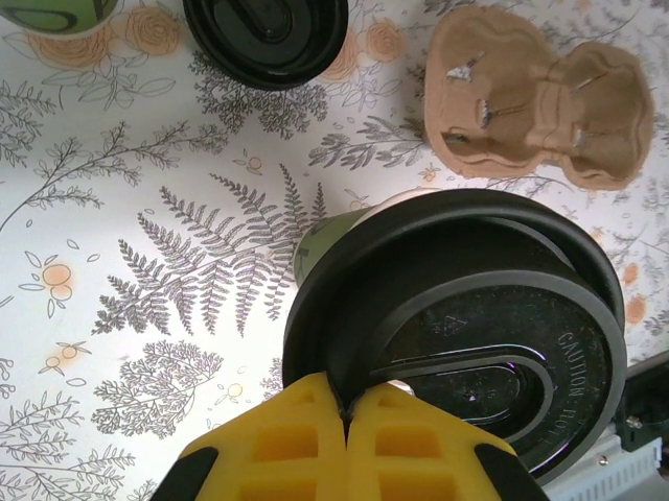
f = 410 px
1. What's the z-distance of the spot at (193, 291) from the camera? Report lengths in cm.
~24.5 centimetres.
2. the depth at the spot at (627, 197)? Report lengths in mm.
~390 millimetres.
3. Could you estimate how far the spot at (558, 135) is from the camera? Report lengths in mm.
~293 millimetres.
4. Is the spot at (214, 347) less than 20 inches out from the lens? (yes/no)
Yes.
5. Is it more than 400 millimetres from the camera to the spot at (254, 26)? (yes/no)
No.
